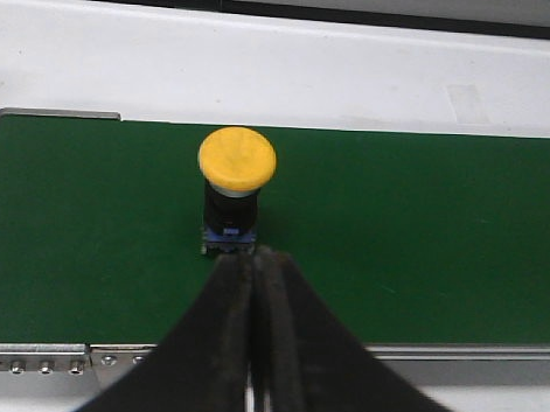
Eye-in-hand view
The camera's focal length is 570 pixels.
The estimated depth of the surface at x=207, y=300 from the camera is 97 mm.
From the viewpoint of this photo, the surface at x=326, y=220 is 352 mm away.
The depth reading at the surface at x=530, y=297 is 343 mm.
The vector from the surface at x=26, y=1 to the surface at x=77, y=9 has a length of 47 mm.
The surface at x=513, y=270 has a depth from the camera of 351 mm.
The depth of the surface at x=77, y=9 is 515 mm.
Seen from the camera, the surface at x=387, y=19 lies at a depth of 565 mm.
